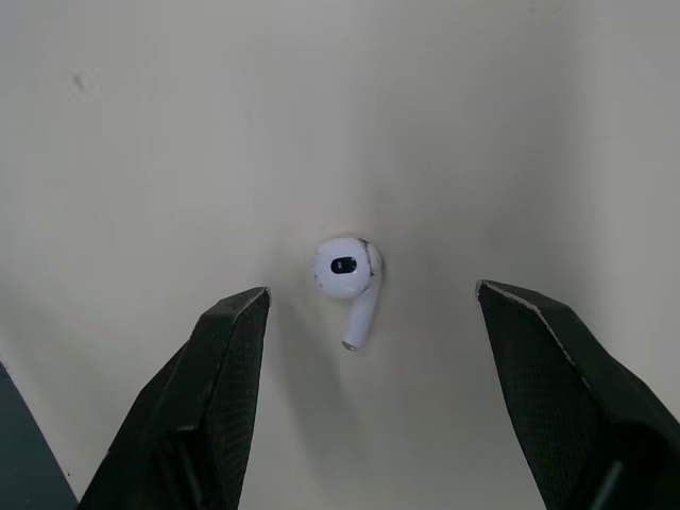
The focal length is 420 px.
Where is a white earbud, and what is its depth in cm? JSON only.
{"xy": [347, 269], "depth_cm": 10.3}
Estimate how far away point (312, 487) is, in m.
0.12
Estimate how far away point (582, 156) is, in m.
0.10
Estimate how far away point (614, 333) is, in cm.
10.9
